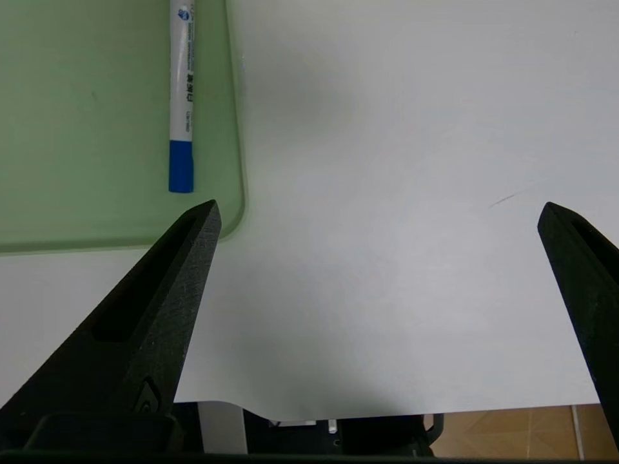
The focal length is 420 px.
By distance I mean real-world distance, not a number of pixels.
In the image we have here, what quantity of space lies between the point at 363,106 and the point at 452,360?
22.6 cm

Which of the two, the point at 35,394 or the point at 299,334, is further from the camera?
the point at 299,334

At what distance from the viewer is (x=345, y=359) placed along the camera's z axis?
0.358m

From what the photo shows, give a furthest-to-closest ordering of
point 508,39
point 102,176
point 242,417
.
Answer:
1. point 242,417
2. point 102,176
3. point 508,39

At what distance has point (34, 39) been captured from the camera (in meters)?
0.313

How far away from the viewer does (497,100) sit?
1.006 feet

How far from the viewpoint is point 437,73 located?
0.305m

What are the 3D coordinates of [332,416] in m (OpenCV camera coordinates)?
(0.021, 0.165, 0.370)

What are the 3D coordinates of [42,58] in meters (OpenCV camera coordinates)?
(-0.191, -0.125, 0.316)

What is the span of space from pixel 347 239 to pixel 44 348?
10.69 inches

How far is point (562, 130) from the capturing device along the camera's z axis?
308mm

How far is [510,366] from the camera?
13.85 inches

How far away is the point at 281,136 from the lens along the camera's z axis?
320 millimetres

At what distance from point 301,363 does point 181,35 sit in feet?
0.883

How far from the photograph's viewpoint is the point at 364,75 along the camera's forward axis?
308mm

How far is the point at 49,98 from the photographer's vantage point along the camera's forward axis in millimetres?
321

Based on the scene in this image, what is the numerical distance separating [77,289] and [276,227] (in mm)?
172

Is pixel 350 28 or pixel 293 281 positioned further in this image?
pixel 293 281

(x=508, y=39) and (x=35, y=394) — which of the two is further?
(x=508, y=39)

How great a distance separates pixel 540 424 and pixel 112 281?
1289 mm

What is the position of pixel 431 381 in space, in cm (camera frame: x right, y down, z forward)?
(10.8, 13.2, 35.8)

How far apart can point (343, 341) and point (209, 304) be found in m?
0.116

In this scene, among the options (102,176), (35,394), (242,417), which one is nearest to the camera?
(35,394)
